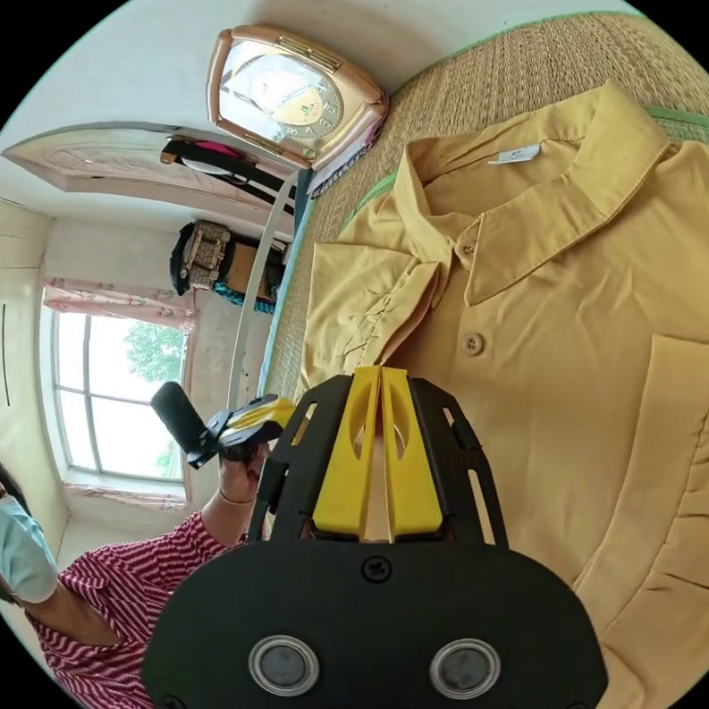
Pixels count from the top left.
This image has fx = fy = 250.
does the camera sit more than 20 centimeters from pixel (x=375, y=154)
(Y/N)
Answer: Y
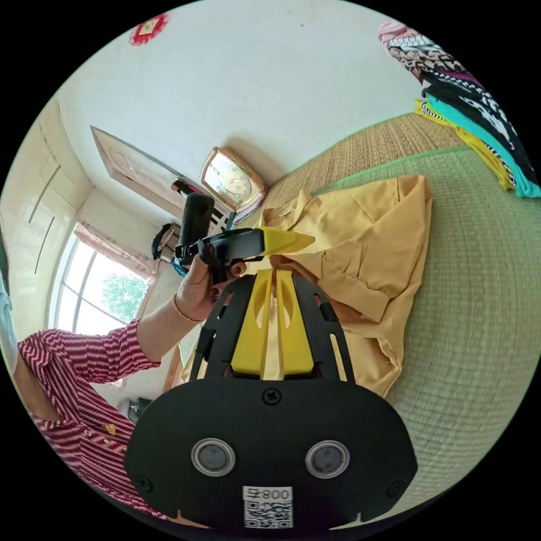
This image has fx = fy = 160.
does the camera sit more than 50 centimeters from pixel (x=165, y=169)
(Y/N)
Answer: Y
